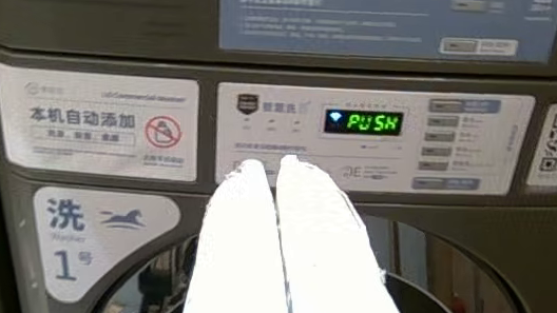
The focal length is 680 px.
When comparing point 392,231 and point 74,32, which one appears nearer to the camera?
point 74,32

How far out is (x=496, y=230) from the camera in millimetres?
708

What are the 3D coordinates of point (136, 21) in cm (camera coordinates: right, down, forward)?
(-12.1, -11.3, 58.1)

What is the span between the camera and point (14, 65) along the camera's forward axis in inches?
23.89

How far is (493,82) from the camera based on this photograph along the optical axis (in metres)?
0.622

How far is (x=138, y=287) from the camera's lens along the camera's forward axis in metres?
0.725

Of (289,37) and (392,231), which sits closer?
(289,37)

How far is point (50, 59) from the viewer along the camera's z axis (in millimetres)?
599

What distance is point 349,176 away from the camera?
0.657 metres

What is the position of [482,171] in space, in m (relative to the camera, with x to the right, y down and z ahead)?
(0.190, 0.015, 0.667)

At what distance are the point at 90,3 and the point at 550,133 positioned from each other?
16.80 inches

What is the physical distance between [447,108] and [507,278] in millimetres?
231

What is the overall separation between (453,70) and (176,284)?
349 millimetres

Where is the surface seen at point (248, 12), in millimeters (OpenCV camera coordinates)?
(-27, -118, 577)

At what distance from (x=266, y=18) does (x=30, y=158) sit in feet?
0.873

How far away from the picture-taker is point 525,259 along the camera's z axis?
0.735 meters

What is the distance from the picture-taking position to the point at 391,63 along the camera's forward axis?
605mm

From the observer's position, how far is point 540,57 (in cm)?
61.3

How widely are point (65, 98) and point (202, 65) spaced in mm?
130

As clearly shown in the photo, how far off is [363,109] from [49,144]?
0.295 meters
